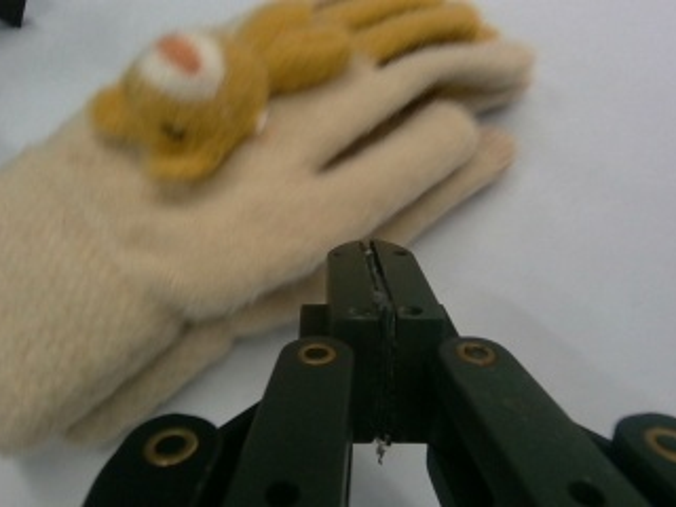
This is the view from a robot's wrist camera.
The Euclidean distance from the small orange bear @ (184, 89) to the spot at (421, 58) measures 78 mm.
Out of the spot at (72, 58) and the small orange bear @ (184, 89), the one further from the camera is the spot at (72, 58).
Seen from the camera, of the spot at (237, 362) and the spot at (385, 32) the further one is the spot at (385, 32).
